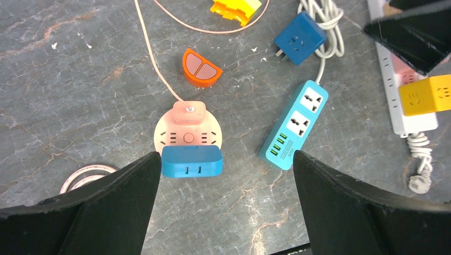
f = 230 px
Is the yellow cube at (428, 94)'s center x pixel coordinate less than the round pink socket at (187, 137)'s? no
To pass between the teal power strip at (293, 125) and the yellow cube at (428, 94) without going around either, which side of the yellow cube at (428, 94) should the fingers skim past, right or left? left
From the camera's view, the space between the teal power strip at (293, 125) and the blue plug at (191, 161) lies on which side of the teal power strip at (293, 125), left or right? left
